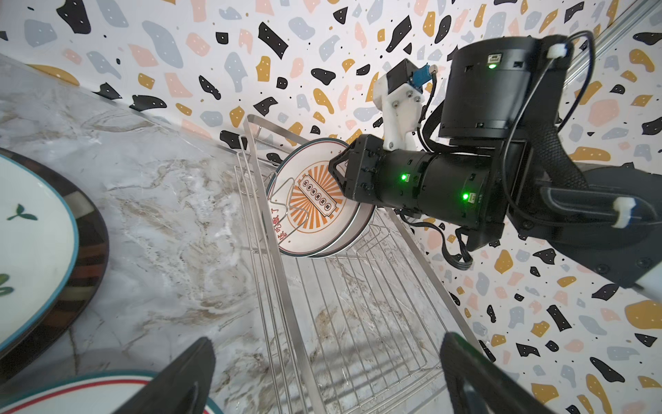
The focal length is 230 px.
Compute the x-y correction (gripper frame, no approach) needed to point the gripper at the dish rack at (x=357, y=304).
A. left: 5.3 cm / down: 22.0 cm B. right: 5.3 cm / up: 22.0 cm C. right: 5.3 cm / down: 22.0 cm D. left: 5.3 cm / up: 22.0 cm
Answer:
C
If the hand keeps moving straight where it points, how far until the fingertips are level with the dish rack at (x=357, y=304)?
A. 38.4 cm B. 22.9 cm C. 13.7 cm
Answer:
B
